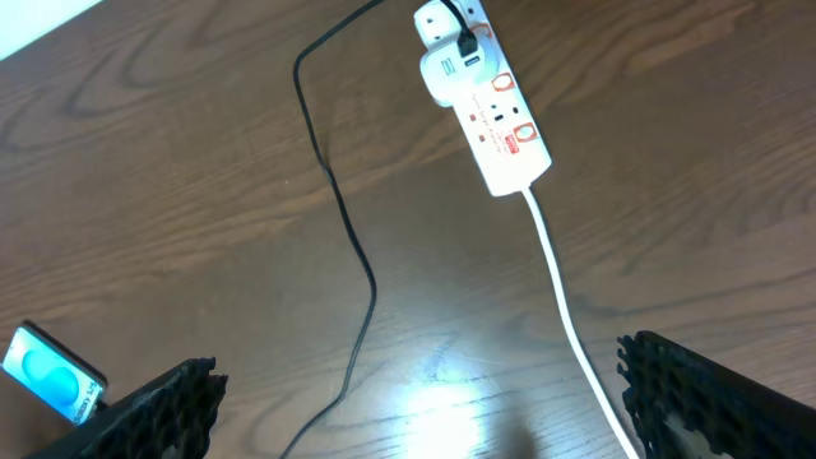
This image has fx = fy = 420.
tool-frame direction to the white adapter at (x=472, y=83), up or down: Up.
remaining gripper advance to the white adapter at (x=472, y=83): 12.7 inches.
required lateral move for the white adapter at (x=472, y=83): Right.
